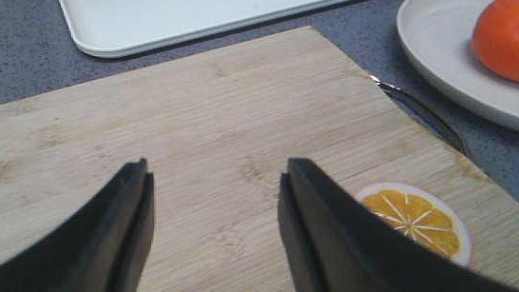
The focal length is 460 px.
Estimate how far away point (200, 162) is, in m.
0.277
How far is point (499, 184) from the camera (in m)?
0.276
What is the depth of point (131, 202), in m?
0.103
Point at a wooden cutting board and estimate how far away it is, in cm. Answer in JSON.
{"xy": [217, 118], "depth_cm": 30.6}
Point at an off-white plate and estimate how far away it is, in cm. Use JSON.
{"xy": [436, 18], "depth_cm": 41.7}
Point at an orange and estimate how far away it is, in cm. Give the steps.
Location: (495, 39)
Edge pixels: (495, 0), (495, 72)
Apparent size = 72 - 0 = 72 px
Physical size ~ 5.4 cm
Depth = focal length * physical size / apparent size = 460 * 5.4 / 72 = 34.5 cm
